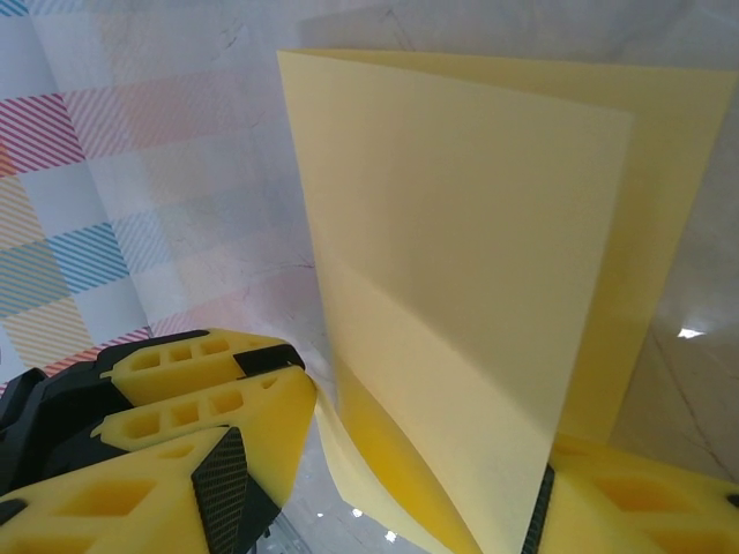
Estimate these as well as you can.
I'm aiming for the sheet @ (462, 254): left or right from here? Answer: Right
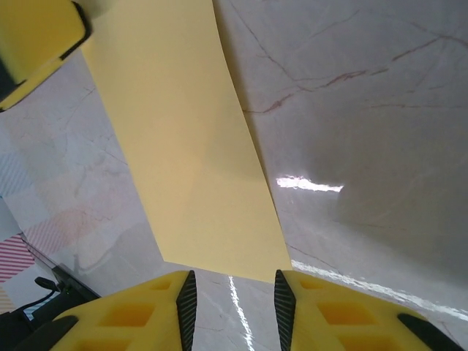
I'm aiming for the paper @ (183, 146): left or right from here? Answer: Left
